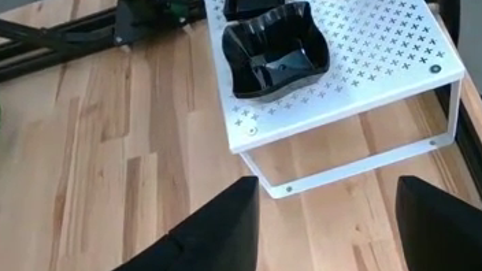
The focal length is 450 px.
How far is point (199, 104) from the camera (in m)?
0.616
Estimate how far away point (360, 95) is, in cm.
39.6
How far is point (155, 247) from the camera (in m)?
0.069
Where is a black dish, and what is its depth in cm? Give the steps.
Position in the image: (275, 49)
Edges: (232, 70), (321, 36)
Size in the image = sqrt((321 - 232)**2 + (70 - 36)**2) = 95 px
Actual size ~ 8.6 cm
Distance from the camera = focal length * actual size / size in the image = 450 * 8.6 / 95 = 40.7 cm
